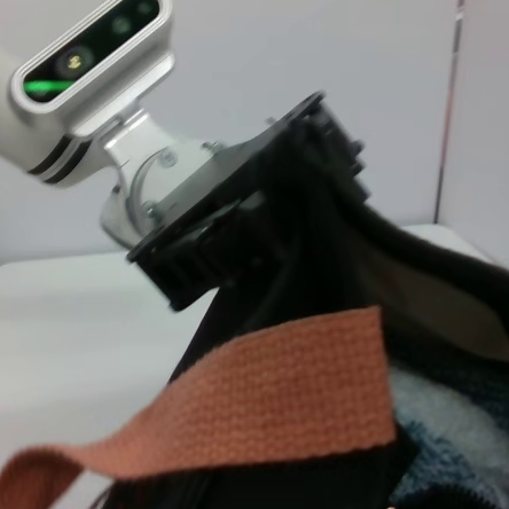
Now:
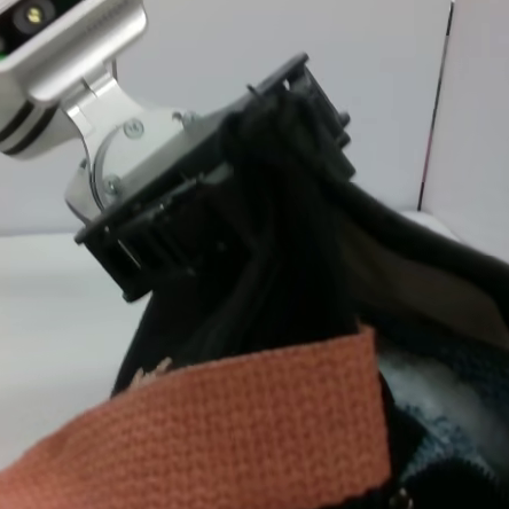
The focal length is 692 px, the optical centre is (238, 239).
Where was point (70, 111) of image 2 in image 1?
[107, 144]
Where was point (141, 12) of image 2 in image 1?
[169, 54]
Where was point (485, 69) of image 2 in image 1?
[494, 83]
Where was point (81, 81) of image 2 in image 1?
[117, 118]
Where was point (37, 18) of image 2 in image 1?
[76, 65]
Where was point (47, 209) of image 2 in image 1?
[76, 231]
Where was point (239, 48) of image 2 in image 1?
[255, 72]
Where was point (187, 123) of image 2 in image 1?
[216, 152]
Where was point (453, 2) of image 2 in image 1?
[459, 20]
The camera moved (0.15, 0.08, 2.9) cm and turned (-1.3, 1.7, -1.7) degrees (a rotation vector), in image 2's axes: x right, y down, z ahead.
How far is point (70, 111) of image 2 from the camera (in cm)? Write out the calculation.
In image 1: (107, 144)
Lens distortion: small
With the camera's turn undone = (107, 144) rotated by (1.3, -1.7, 1.7) degrees = (88, 123)
Shift in x = 88 - 70 = 18 px
Pixels from centre = 88 - 238 = -150 px
Depth = (focal length × move right - pixels from centre × move ahead) / shift = (692 × 0.15 - (-150) × 2.9) / 18 = (103.8 - (-435)) / 18 = 538.8 / 18 = 29.9 cm
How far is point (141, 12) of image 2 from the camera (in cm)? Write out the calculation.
In image 1: (169, 54)
Lens distortion: small
With the camera's turn undone = (169, 54) rotated by (1.3, -1.7, 1.7) degrees = (154, 34)
Shift in y = 34 - 12 = 22 px
Pixels from centre = 34 - 239 = -205 px
Depth = (focal length × move down - pixels from centre × move ahead) / shift = (692 × 0.08 - (-205) × 2.9) / 22 = (55.36 - (-594.5)) / 22 = 649.86 / 22 = 29.5 cm
